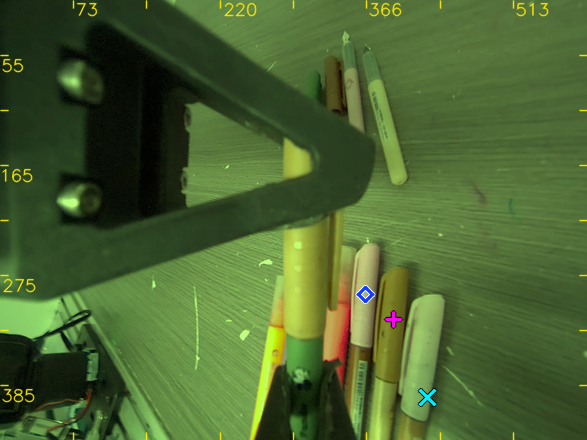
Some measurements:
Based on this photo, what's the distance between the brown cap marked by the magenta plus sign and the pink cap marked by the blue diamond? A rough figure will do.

21 mm

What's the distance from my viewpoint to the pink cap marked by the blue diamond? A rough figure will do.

159 mm

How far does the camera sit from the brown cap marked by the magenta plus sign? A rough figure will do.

144 mm

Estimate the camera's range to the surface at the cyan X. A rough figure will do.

125 mm

